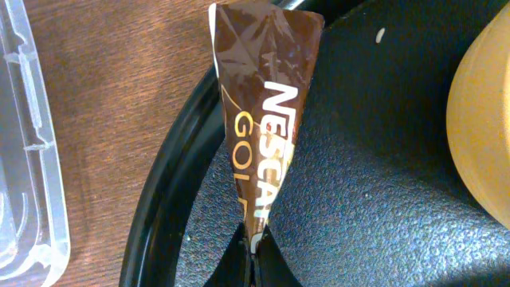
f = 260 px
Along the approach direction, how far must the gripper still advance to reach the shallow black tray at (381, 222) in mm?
13
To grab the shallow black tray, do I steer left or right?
right
